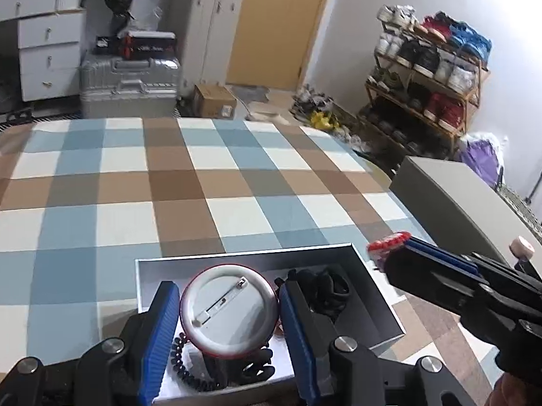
how wide is the round pin badge, more than 1.9 centimeters? Answer: yep
Not the pixel distance, the real one: how far is the round pin badge at x=229, y=308 from the box at x=176, y=401? Answer: 6.4 centimeters
How far back from the lens is the round pin badge? Answer: 12.0 centimeters
